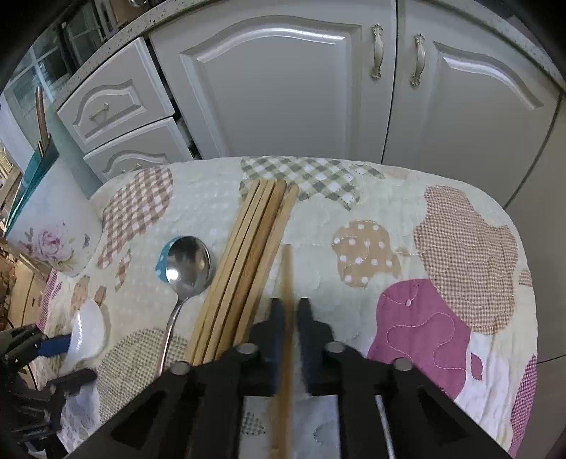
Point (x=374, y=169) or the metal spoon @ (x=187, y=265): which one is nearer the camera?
metal spoon @ (x=187, y=265)
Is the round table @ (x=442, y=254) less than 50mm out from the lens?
no
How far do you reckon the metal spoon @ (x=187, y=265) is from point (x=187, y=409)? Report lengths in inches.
3.7
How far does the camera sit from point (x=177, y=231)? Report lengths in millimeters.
170
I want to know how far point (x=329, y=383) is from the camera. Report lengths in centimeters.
6.6
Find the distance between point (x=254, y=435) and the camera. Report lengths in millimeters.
89
